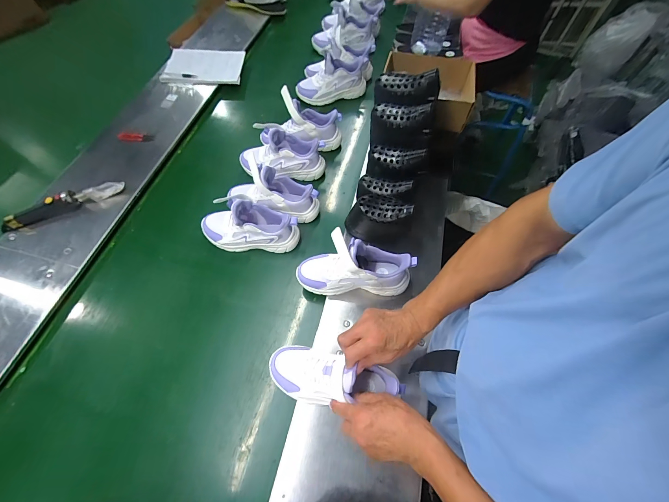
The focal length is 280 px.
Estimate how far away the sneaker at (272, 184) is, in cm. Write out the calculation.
Edges: (239, 185), (309, 222)
Physical span across the line of sight ≈ 19.6 cm
Span in the image = √((309 − 239)² + (222 − 185)²) = 79 px
Depth = focal length × physical span / span in the image = 280 × 19.6 / 79 = 69.5 cm
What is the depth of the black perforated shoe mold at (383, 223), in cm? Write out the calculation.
Edges: (348, 213), (408, 229)
Physical span across the line of sight ≈ 13.8 cm
Span in the image = √((408 − 348)² + (229 − 213)²) = 62 px
Depth = focal length × physical span / span in the image = 280 × 13.8 / 62 = 62.3 cm
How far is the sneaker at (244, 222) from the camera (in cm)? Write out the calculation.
Edges: (200, 224), (299, 228)
Physical span across the line of sight ≈ 23.4 cm
Span in the image = √((299 − 200)² + (228 − 224)²) = 99 px
Depth = focal length × physical span / span in the image = 280 × 23.4 / 99 = 66.2 cm
